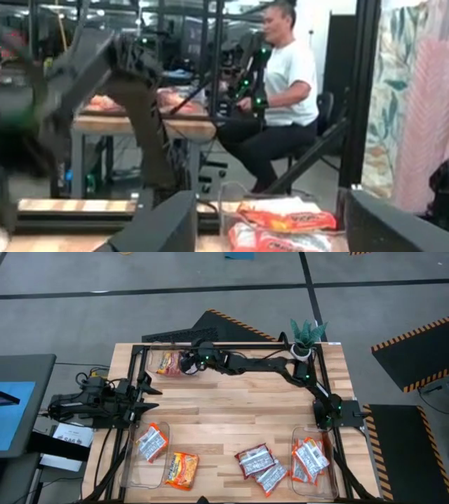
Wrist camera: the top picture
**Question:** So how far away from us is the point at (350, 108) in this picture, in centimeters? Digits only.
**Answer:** 85.7

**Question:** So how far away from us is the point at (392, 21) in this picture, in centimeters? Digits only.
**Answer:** 435.3

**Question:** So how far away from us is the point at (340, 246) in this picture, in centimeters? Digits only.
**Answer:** 76.2

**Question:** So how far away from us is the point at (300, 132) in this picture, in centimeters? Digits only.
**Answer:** 248.0

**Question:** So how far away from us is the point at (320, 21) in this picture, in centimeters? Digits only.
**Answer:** 461.7

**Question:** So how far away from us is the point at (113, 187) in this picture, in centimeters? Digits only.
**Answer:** 291.1

